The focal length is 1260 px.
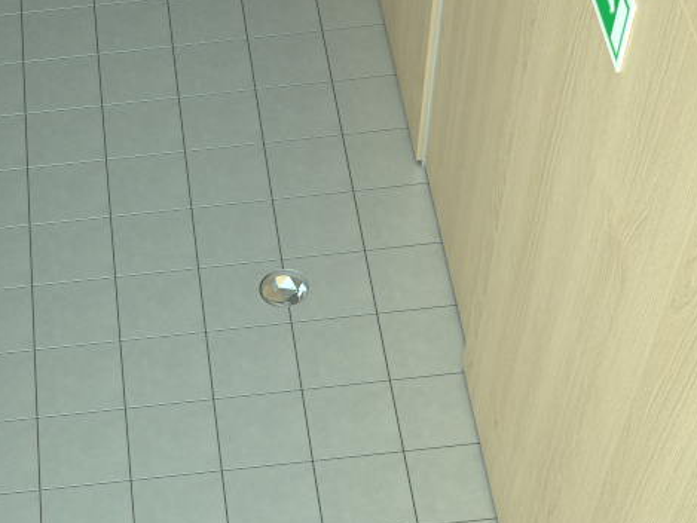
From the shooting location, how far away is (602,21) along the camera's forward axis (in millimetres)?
3204

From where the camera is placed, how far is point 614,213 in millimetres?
3142

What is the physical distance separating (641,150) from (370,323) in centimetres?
213

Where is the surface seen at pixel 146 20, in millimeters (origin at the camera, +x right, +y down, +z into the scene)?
(-896, -992, 6213)

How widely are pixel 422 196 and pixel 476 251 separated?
81cm

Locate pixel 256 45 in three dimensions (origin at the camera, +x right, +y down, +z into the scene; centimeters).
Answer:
(-41, -87, 610)

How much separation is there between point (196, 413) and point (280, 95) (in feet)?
5.55

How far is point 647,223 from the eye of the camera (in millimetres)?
2930

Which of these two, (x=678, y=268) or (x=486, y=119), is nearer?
(x=678, y=268)

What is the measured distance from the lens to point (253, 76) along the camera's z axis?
5.96 metres

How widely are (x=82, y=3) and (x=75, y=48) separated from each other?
29cm

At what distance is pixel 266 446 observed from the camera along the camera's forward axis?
457 centimetres

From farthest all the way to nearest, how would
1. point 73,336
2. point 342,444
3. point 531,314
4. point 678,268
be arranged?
1. point 73,336
2. point 342,444
3. point 531,314
4. point 678,268

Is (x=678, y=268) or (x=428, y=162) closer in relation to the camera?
(x=678, y=268)

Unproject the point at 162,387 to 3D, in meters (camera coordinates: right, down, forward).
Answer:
(-0.67, 0.42, 4.75)

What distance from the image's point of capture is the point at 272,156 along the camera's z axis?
5.62 m

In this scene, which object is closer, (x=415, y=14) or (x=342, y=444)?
(x=342, y=444)

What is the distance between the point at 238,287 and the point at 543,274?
166 centimetres

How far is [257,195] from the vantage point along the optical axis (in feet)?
17.9

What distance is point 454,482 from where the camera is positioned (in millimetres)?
4476

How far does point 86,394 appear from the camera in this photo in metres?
4.72

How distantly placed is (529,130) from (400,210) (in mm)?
1589

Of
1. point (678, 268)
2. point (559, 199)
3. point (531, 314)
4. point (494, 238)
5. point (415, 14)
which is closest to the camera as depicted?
point (678, 268)
